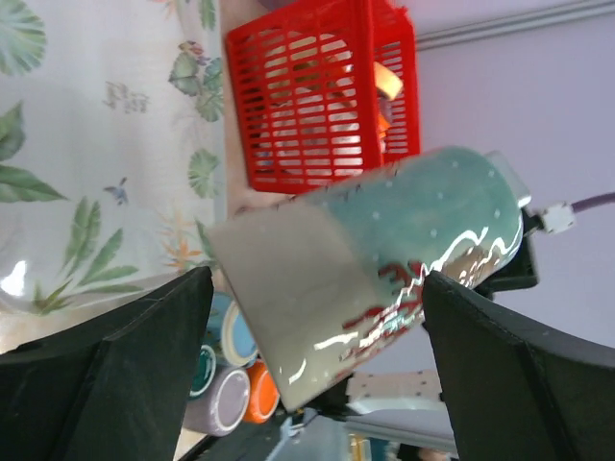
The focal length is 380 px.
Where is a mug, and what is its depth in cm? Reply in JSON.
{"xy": [325, 268], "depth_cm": 14.7}
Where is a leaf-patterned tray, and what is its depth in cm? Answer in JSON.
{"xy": [111, 141], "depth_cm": 39.3}
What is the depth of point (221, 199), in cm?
56.0
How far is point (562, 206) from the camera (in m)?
0.244
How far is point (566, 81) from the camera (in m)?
0.808
